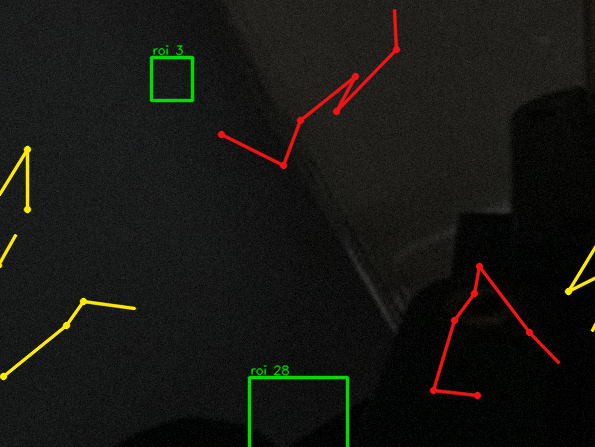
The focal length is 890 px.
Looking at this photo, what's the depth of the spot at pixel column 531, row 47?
15.3 cm
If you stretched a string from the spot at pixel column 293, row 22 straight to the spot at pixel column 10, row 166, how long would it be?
4.9 cm
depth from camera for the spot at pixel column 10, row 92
14.9 cm
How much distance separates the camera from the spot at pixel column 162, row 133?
14.5 cm
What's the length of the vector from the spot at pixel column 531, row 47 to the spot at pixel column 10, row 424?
9.8 cm
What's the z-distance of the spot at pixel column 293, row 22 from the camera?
15.4 cm
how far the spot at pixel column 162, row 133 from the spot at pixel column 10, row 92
2.4 cm
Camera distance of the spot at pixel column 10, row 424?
12.4 cm
